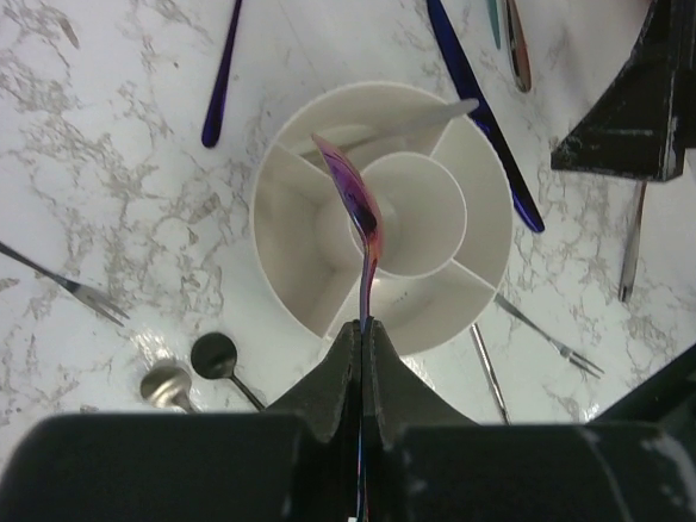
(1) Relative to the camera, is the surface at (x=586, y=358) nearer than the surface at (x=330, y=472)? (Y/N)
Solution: N
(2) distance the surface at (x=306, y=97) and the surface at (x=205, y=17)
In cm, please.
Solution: That's roughly 8.4 cm.
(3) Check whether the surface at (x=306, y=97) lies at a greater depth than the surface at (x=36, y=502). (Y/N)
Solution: Y
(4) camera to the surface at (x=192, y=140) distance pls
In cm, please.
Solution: About 31.9 cm from the camera.
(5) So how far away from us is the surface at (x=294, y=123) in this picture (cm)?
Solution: Its depth is about 23.9 cm.
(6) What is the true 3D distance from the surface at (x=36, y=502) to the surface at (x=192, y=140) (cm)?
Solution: About 31.5 cm, straight-line.
